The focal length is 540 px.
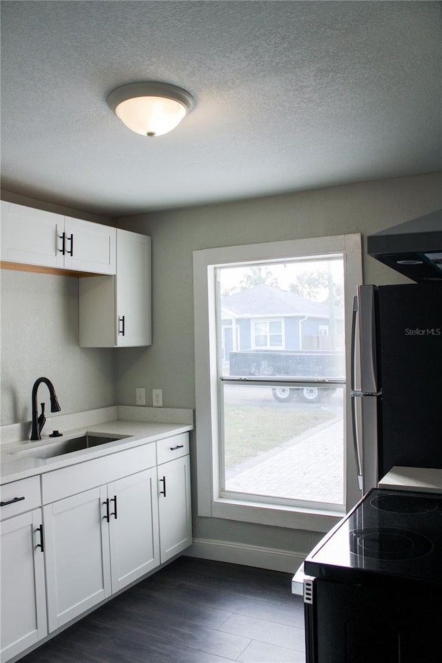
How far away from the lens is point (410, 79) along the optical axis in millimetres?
1910

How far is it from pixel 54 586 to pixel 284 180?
8.05ft

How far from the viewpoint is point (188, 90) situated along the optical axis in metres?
1.97

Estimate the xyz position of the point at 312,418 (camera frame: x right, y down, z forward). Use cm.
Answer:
(58, 55, 344)

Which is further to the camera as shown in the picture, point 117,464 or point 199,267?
point 199,267

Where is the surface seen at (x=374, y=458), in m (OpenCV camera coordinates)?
(0.71, 0.59, 2.51)

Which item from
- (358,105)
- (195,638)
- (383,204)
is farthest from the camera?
(383,204)

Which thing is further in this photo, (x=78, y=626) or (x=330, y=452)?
(x=330, y=452)

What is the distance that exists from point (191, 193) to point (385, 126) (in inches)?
54.0

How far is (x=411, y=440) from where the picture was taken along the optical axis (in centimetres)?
240

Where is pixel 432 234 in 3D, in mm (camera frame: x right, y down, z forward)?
(642, -294, 1647)

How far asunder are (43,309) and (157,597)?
1.86 metres

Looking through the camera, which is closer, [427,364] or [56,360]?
[427,364]

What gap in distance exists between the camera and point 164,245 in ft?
12.8

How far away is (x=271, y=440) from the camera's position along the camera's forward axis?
11.7 ft

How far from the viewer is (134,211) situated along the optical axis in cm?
387

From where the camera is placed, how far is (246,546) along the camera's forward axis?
3.57 m

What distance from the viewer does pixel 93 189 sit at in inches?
127

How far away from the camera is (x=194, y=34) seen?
5.24 ft

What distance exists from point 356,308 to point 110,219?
216cm

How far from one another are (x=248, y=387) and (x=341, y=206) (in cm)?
131

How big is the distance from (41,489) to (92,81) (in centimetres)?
180

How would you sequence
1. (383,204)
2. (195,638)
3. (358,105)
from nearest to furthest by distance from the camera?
(358,105) < (195,638) < (383,204)
